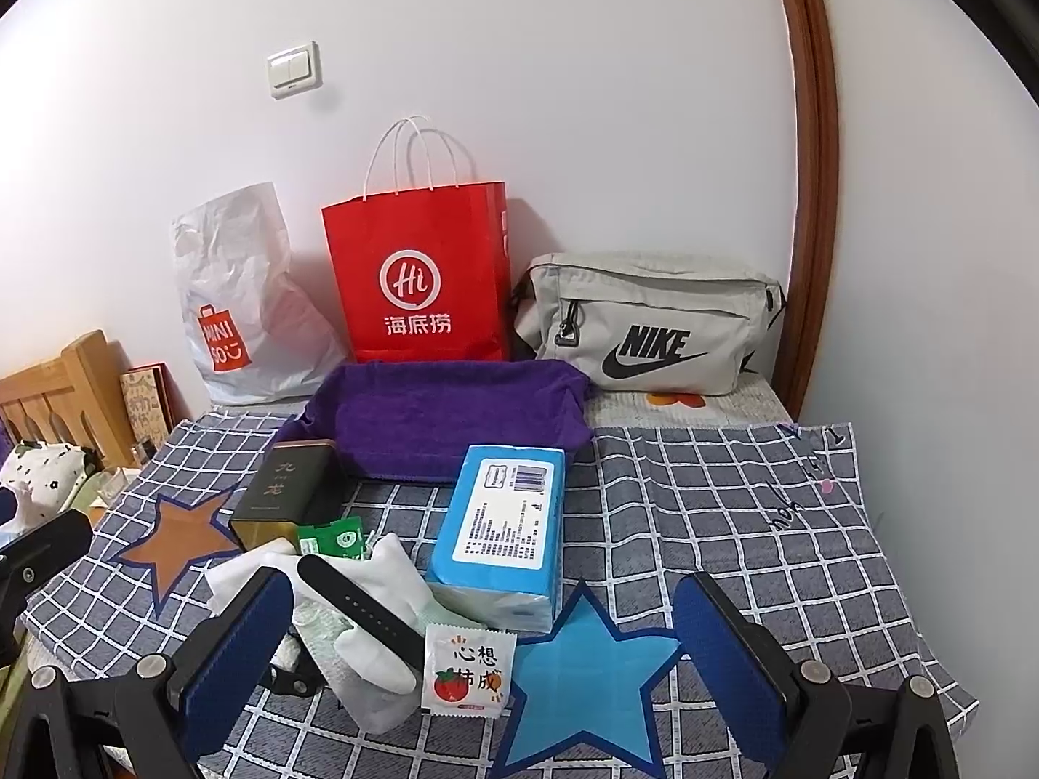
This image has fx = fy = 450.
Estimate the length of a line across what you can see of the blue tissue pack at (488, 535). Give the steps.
True span ≈ 9.2 cm
Edge pixels: (440, 532), (562, 542)
Apparent span = √((562 − 440)² + (542 − 532)²) = 122 px
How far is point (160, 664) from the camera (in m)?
0.060
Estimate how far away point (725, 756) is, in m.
0.208
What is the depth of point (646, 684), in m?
0.261
